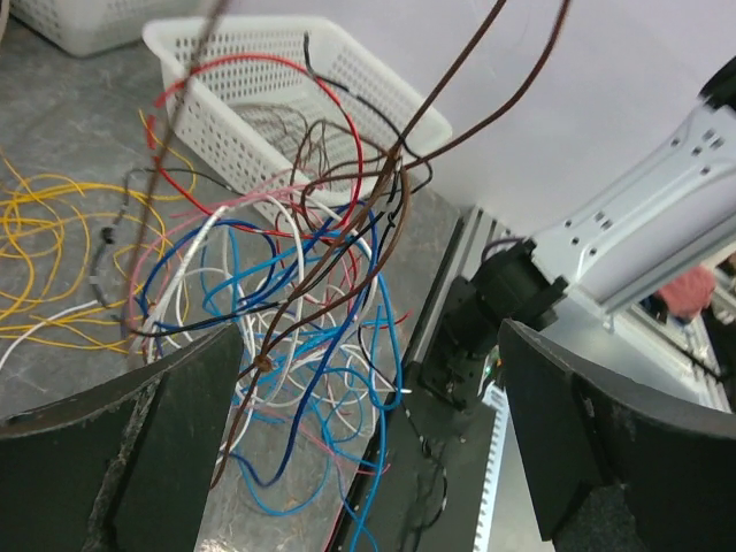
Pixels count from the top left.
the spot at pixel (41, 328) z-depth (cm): 32.1
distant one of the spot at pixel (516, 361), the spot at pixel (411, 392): spot at pixel (411, 392)
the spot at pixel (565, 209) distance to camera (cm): 73.1
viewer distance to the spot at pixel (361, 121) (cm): 69.6
